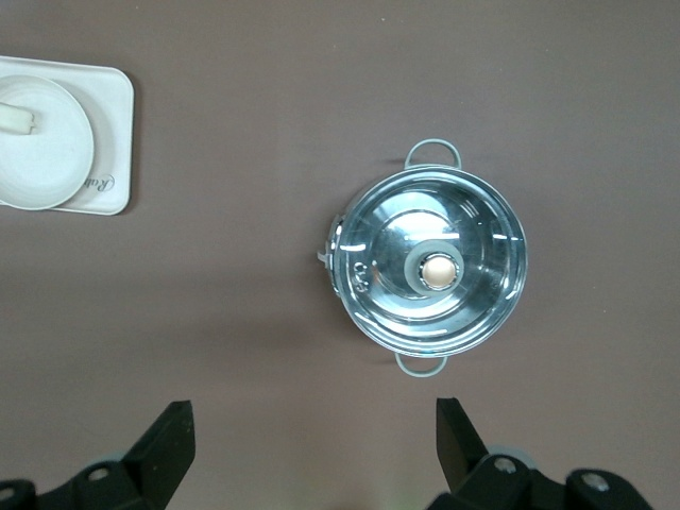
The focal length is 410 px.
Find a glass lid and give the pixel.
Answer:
[431, 270]

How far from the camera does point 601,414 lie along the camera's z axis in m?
0.656

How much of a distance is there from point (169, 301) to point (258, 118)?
0.319 metres

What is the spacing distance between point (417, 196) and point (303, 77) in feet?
0.813

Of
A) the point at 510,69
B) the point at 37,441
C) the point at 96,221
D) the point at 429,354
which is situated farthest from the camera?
the point at 37,441

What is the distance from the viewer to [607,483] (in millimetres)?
92

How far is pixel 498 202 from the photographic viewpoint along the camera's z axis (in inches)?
19.95

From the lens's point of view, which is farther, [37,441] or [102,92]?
[37,441]

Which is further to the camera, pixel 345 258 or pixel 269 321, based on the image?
pixel 269 321

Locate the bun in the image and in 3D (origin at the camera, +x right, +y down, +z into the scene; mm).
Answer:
(16, 119), at (-488, -205, 609)

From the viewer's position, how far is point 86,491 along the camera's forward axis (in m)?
0.097

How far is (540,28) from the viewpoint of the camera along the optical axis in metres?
0.596

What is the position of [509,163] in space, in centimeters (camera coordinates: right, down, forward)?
(25.2, -14.1, 61.8)

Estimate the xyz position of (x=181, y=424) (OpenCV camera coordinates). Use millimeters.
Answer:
(-54, 56, 137)

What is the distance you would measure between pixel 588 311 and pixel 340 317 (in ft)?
1.274

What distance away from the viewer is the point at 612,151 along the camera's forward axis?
0.612m

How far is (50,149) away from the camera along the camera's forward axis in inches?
24.77

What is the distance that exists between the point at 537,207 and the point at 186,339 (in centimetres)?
58.7

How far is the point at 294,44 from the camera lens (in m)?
0.607
